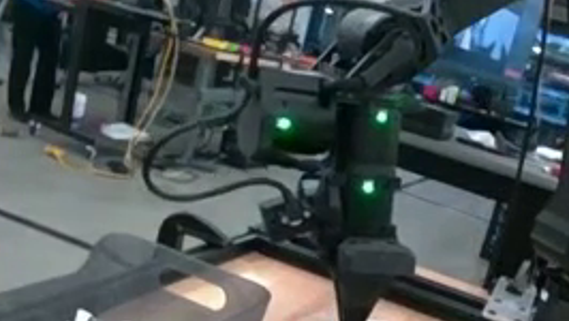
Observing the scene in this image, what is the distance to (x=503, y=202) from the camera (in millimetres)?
1125

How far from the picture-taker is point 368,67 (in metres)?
0.54

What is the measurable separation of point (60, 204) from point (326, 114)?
3.20 metres

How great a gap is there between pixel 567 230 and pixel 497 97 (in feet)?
3.09

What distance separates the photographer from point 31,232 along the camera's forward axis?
10.295 feet

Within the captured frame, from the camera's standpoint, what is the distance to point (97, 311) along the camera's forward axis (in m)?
0.52

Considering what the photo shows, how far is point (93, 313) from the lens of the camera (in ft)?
1.69

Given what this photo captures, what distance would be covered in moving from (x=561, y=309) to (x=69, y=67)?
13.185ft

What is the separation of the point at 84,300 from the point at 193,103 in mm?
4647

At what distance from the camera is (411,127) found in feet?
4.01

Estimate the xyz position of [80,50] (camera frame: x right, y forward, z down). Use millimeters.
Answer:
(-1134, 4313, -612)

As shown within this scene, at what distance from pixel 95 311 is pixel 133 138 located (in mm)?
4244

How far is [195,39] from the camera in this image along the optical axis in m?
4.95

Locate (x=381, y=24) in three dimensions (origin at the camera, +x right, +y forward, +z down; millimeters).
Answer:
(78, 554, -106)

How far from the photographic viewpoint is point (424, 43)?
0.55 meters

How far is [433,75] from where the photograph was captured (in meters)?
1.28

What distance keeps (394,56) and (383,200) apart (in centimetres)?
11.6

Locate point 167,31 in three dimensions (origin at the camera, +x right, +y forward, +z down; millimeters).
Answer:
(-667, 4440, -759)
